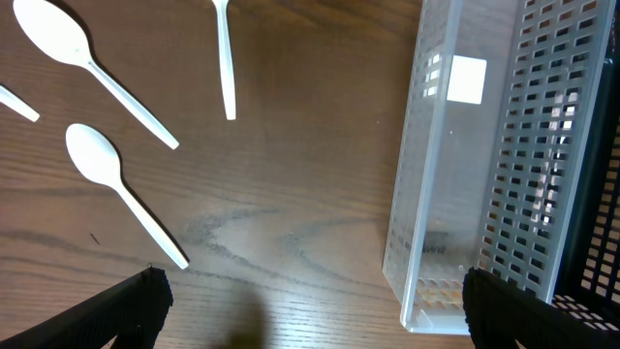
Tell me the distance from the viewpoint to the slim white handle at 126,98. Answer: The distance from the camera to the slim white handle at 126,98 is 288 millimeters.
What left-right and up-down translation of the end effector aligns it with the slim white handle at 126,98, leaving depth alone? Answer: The horizontal and vertical correction to target the slim white handle at 126,98 is 171 millimeters left and 9 millimeters up.
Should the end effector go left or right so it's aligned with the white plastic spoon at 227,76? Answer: From the hand's current position, the white plastic spoon at 227,76 is to the left.
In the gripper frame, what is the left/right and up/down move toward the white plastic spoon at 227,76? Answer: In the end effector's frame, pointing the fingers straight at the white plastic spoon at 227,76 calls for a shift of 80 millimeters left and 25 millimeters up.
